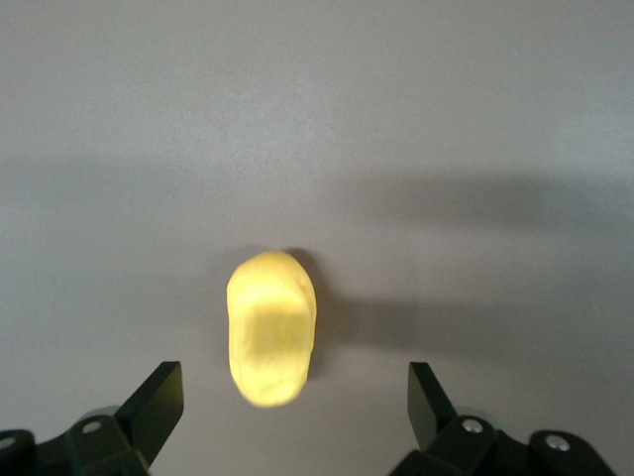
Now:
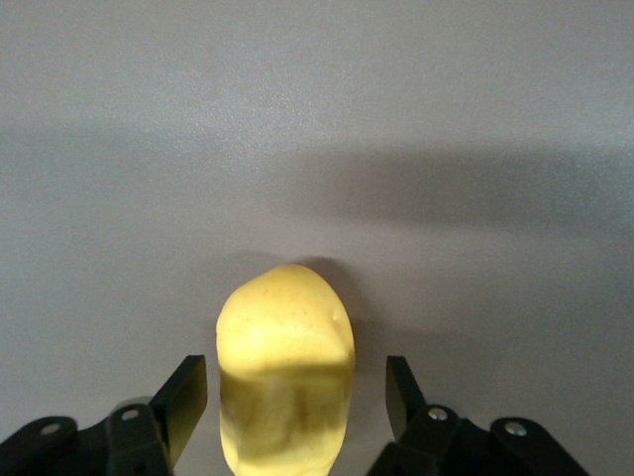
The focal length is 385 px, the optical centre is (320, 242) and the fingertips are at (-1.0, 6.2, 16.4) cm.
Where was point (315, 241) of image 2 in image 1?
[296, 237]
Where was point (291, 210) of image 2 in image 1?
[279, 218]
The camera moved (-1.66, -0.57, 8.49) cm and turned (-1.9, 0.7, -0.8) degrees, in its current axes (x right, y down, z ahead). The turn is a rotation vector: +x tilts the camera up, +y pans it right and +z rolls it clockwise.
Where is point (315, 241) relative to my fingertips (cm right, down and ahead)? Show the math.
Match in image 1: (296, 237)
Lens distortion: small
Without the rotation = (296, 237) rotated by (1.9, -0.7, 0.8) degrees = (291, 224)
Disparity in x = 291 - 315 = -24 px
Pixels from centre = 291 - 320 = -29 px
Depth = (focal length · move right - pixels from centre · move ahead) / disparity = (385 · (-1.66) - (-29) · 8.49) / (-24) = (-639.1 - (-246.21)) / (-24) = -392.89 / (-24) = 16.4 cm
Right of the camera = (x - centre x) · depth / focal length = (315 - 320) · 16.4 / 385 = -0.2 cm
Down from the camera = (y - centre y) · depth / focal length = (241 - 242) · 16.4 / 385 = 0.0 cm
Offset = (right, down, depth) - fingertips = (-0.2, 0.0, 16.4) - (-1.0, 6.2, 16.4) = (0.8, -6.2, 0.0) cm
Between the fingers? no
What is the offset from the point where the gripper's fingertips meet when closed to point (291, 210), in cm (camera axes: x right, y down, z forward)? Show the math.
Match in image 1: (279, 218)
Lens distortion: small
Without the rotation = (279, 218) rotated by (1.9, -0.7, 0.8) degrees = (275, 205)
Disparity in x = 275 - 291 = -16 px
Pixels from centre = 275 - 320 = -45 px
Depth = (focal length · move right - pixels from centre · move ahead) / disparity = (385 · (-1.66) - (-45) · 8.49) / (-16) = (-639.1 - (-382.05)) / (-16) = -257.05 / (-16) = 16.1 cm
Right of the camera = (x - centre x) · depth / focal length = (291 - 320) · 16.1 / 385 = -1.2 cm
Down from the camera = (y - centre y) · depth / focal length = (210 - 242) · 16.1 / 385 = -1.3 cm
Offset = (right, down, depth) - fingertips = (-1.2, -1.3, 16.1) - (-1.0, 6.2, 16.4) = (-0.2, -7.5, -0.3) cm
Between the fingers? no
